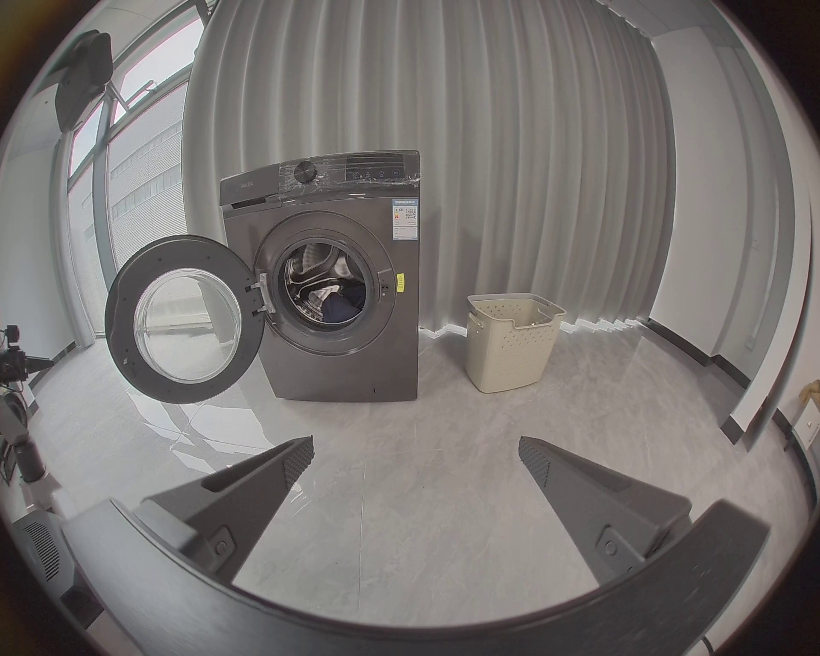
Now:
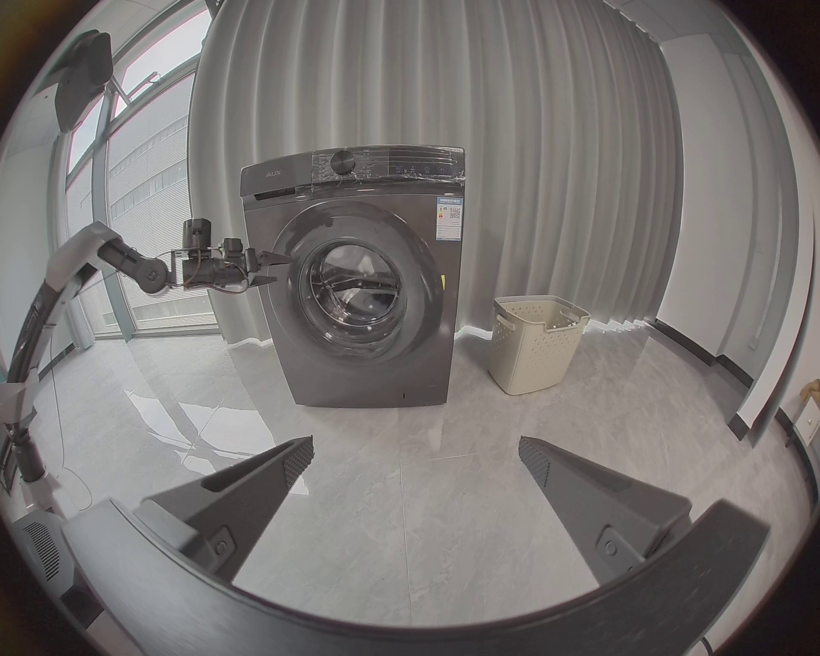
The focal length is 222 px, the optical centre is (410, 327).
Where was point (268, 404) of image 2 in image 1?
[252, 397]
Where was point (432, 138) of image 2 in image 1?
[409, 141]
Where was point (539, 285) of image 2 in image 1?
[521, 283]
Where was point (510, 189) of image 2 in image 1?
[488, 188]
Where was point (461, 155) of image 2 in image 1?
[416, 158]
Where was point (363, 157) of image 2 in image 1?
[323, 165]
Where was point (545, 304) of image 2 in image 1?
[522, 302]
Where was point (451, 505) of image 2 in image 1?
[410, 497]
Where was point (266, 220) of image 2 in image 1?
[242, 227]
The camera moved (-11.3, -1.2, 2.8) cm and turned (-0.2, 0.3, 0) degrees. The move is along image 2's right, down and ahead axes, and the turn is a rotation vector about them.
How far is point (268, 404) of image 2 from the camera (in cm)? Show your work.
In image 1: (252, 397)
Lens distortion: too large to triangulate
Depth ~ 79.6 cm
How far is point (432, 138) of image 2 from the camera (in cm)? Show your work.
In image 1: (409, 141)
Lens distortion: too large to triangulate
Depth ~ 81.9 cm
